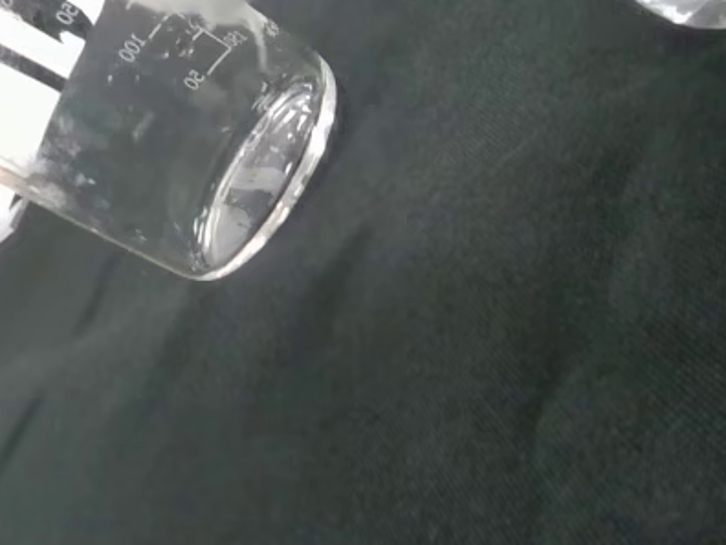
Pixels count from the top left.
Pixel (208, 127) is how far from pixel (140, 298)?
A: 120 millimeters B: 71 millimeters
B: 71 millimeters
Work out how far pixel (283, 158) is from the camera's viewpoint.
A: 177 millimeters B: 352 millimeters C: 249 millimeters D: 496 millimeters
C: 249 millimeters
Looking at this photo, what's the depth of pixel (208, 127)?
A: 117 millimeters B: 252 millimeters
B: 252 millimeters
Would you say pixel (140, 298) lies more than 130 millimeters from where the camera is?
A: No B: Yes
B: Yes
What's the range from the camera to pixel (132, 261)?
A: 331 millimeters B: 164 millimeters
A: 331 millimeters
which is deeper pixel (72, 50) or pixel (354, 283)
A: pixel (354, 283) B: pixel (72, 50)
B: pixel (72, 50)
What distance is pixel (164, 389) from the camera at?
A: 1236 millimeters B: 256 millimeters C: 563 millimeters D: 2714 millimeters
B: 256 millimeters
